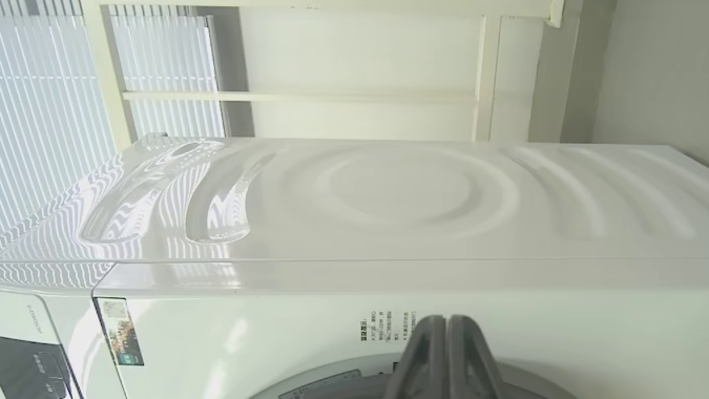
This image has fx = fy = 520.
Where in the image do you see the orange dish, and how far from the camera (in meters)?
Not in frame
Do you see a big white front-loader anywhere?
Yes
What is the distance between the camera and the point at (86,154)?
Around 1.51 meters
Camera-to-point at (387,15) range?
Around 1.32 meters
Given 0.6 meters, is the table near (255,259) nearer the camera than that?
Not found
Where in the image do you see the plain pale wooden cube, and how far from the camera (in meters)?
Not in frame
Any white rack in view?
Yes
